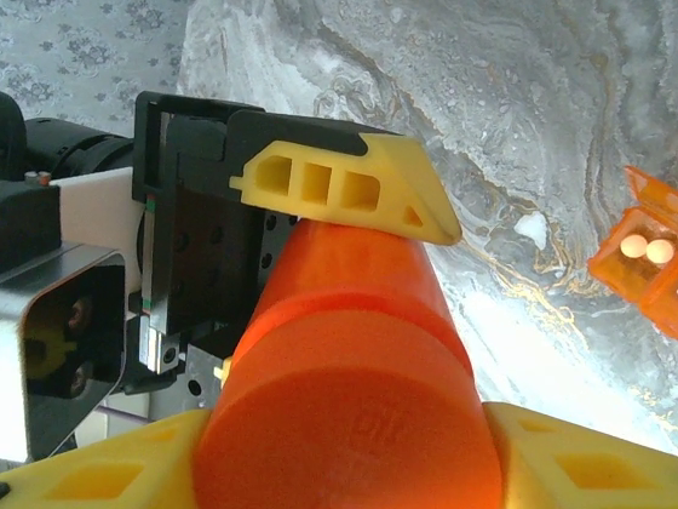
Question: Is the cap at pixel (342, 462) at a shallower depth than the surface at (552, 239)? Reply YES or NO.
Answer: YES.

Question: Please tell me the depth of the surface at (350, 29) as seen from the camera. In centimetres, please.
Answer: It's about 36.6 centimetres away.

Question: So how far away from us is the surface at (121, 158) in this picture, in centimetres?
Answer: The surface at (121, 158) sits about 18.1 centimetres away.

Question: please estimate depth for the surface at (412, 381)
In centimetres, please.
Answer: 6.9 centimetres or so.

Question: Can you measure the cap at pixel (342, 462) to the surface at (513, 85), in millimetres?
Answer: The distance is about 255 millimetres.

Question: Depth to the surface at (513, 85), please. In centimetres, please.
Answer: I'd estimate 26.8 centimetres.

